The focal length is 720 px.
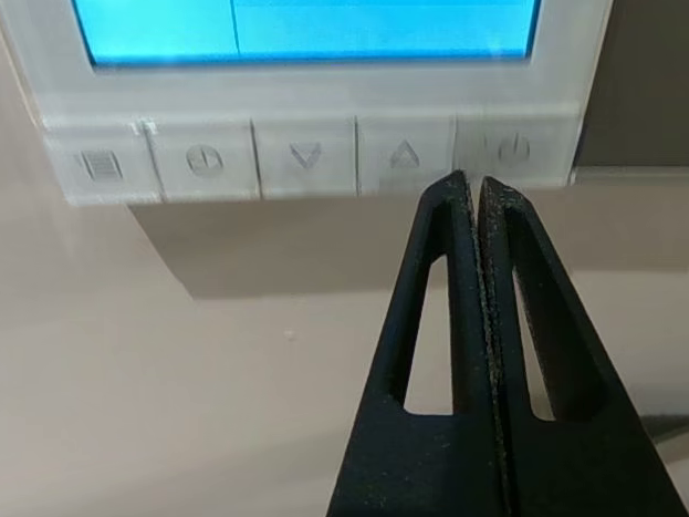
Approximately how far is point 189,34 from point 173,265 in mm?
66

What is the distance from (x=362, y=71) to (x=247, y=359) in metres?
0.10

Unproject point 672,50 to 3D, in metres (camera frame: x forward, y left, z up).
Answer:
(0.106, -0.051, 0.032)

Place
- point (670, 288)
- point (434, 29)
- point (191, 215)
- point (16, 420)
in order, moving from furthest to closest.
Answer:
point (16, 420) > point (670, 288) > point (191, 215) > point (434, 29)

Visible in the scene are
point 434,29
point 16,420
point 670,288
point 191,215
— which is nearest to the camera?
point 434,29

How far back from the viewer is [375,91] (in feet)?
0.35

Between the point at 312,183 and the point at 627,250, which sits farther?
the point at 627,250

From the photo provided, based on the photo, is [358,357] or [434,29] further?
[358,357]

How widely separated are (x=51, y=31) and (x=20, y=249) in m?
0.07

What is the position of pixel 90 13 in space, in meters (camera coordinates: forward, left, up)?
(0.098, 0.034, 0.033)

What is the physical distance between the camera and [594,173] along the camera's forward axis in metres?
0.12

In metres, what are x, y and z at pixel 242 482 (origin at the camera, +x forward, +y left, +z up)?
(0.224, 0.030, -0.067)

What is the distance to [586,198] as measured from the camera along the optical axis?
147 mm

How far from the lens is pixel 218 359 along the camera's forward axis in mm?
181

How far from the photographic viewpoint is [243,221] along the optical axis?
149 mm

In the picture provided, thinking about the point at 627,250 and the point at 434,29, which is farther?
the point at 627,250

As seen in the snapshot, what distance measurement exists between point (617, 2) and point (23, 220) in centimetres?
11.7

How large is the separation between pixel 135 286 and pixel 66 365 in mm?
35

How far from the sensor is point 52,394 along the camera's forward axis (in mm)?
188

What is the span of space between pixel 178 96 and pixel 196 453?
0.13 meters

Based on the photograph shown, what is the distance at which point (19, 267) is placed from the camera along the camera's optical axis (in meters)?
0.16

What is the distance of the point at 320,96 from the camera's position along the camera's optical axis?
0.354ft

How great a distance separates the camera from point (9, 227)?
0.484 feet
